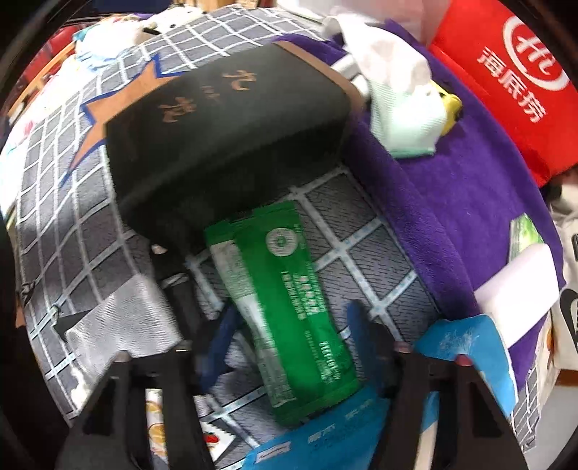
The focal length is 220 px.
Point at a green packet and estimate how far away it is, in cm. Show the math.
Position in the image: (289, 307)
Edge pixels: (248, 327), (325, 298)
Size in pixels = sqrt((325 - 248)^2 + (327 - 298)^2) = 82 px
Physical size ≈ 4.5 cm
Depth = focal length * physical size / size in pixels = 220 * 4.5 / 82 = 12.1 cm
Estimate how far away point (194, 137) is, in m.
0.071
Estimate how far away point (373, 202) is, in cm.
13.7
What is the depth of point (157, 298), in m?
0.110
